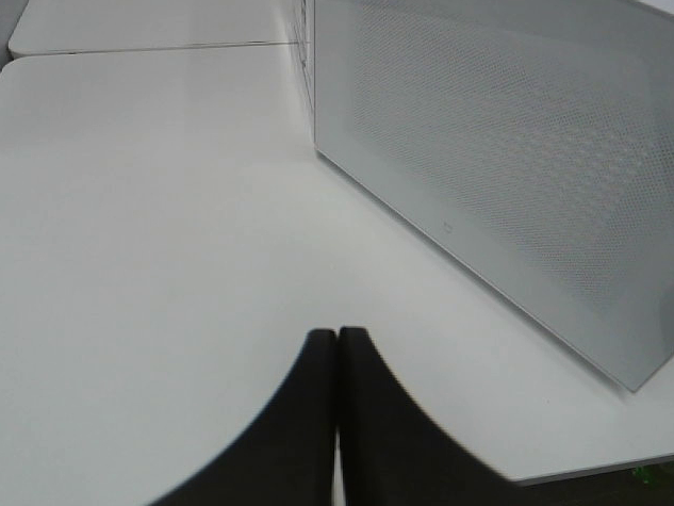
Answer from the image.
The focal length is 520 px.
Looking at this photo, is the microwave door near (x=508, y=177) or the surface at (x=311, y=184) farther from where the picture was taken? Answer in JSON.
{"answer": "surface at (x=311, y=184)"}
Looking from the camera, how much further away is the surface at (x=78, y=391) than the surface at (x=270, y=471)? Give it in millimetres. Answer in JSON.
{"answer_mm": 314}
What's the depth to the surface at (x=351, y=414)? Give it in millimetres. Answer in JSON.
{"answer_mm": 88}
At what distance from the camera does the surface at (x=466, y=115) appear? Give it in millimetres. Answer in JSON.
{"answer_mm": 360}
